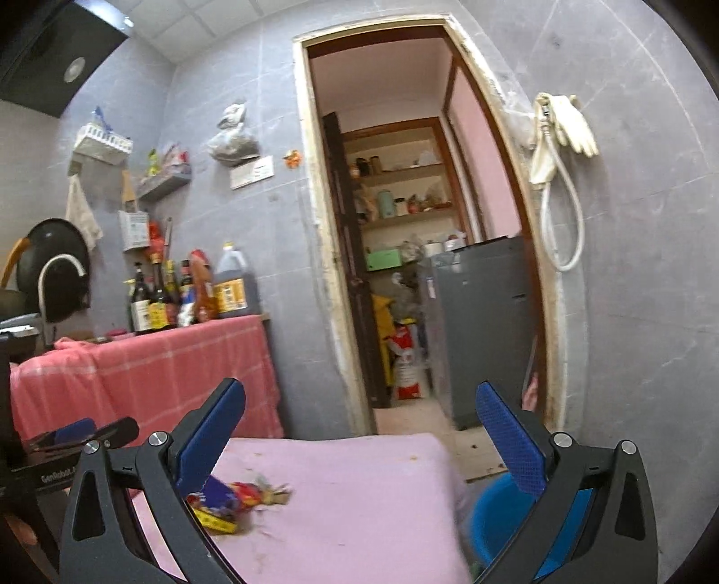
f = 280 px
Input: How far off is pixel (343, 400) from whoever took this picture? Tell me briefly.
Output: Along the camera's viewing axis, pixel (343, 400) is 85.1 cm out.
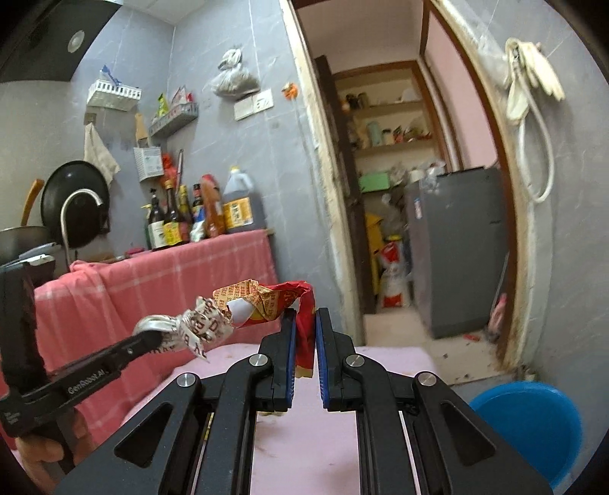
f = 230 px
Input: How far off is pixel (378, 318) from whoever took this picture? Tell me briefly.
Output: Along the camera's viewing axis, pixel (378, 318) is 148.6 cm out.
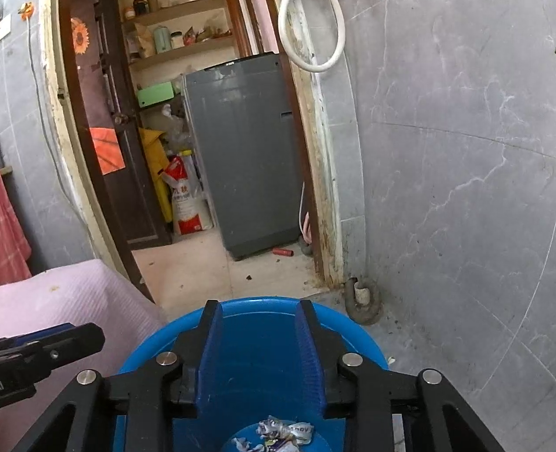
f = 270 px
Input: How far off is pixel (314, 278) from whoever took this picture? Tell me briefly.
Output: Along the camera's viewing axis, pixel (314, 278) is 101.9 cm out.
